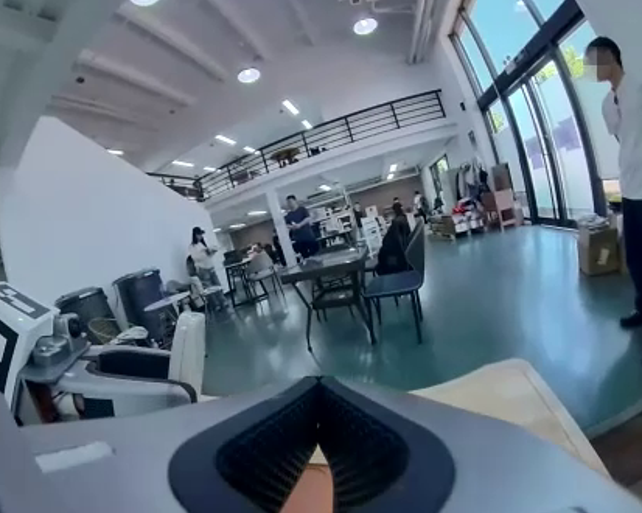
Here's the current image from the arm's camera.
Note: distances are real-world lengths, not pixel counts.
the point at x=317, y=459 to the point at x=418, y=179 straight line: 7.04 m
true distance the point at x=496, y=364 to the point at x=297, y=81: 6.96 m
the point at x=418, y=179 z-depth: 6.28 m
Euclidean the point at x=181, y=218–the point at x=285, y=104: 4.13 m
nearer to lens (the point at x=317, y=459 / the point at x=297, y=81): the point at x=317, y=459
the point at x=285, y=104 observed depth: 5.83 m
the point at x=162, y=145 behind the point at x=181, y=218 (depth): 1.82 m
